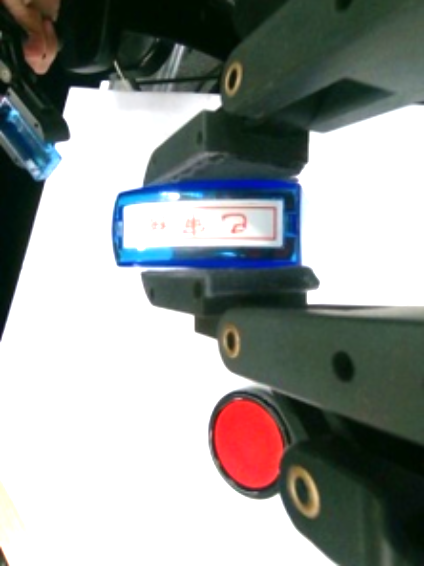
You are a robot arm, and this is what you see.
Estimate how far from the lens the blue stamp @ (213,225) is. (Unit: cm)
~9.9 cm

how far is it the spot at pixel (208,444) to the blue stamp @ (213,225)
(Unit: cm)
~22.8 cm

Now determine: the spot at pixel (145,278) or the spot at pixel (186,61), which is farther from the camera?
The spot at pixel (186,61)

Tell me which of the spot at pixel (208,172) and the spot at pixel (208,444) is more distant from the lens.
The spot at pixel (208,444)

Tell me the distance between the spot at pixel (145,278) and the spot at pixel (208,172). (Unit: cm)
~3.7 cm

